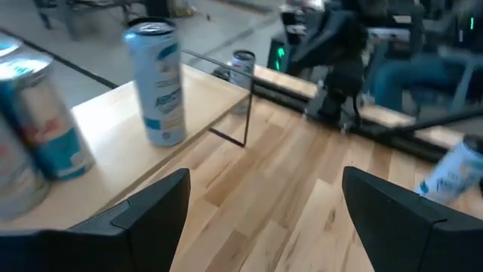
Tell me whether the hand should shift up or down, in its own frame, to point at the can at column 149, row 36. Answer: up
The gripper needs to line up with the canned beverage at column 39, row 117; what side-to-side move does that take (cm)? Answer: 20 left
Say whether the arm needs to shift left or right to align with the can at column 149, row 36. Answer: left
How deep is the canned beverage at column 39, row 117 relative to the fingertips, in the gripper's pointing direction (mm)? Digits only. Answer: 123
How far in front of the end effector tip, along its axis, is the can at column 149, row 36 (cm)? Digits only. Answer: 17
